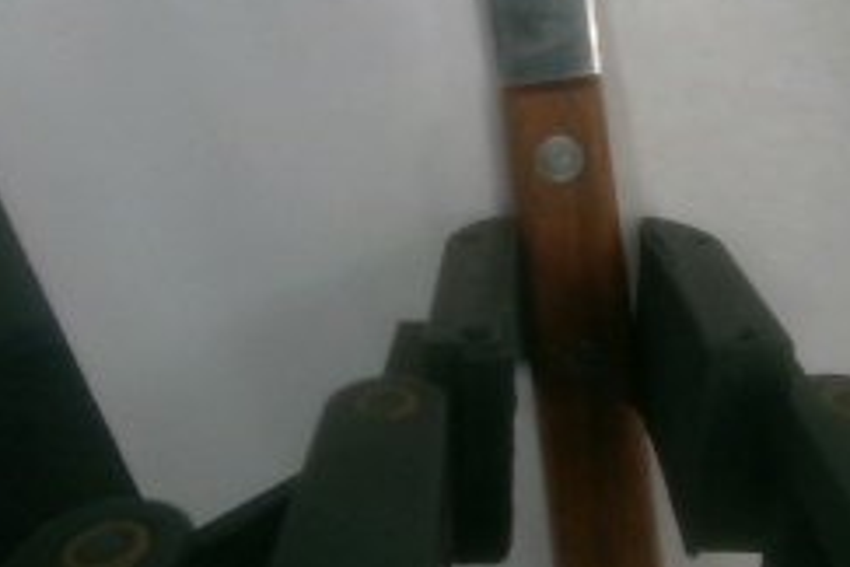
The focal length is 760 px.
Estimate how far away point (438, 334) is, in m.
0.071
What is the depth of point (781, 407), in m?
0.068
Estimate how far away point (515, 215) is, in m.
0.096
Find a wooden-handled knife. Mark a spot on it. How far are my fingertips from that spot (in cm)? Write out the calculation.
Where the fingertips would meet: at (569, 272), depth ≈ 11.2 cm
Wooden-handled knife: at (550, 1), depth ≈ 10.1 cm
Ahead = object depth - fingertip depth = 10.1 - 11.2 = -1.1 cm
Right of the fingertips ≈ -0.3 cm
Down from the fingertips ≈ -3.6 cm
Total distance = sqrt(ahead^2 + right^2 + down^2) = sqrt((-1.1)^2 + (-0.3)^2 + (-3.6)^2) = 3.8 cm
